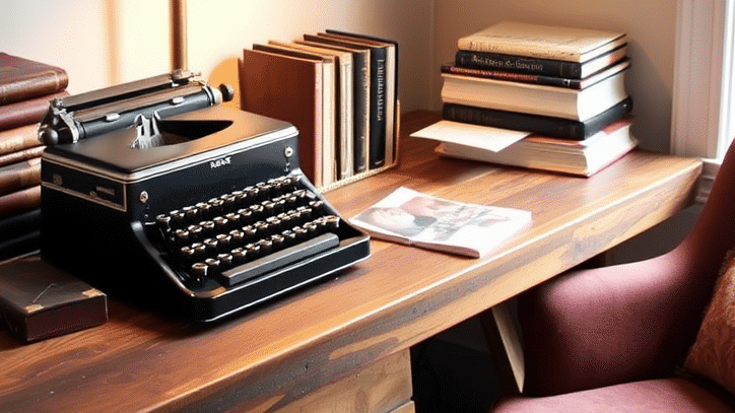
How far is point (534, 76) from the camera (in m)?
2.906
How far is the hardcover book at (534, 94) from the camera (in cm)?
290.6
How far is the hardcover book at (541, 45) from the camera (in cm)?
296.7
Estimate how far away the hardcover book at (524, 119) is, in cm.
291.4
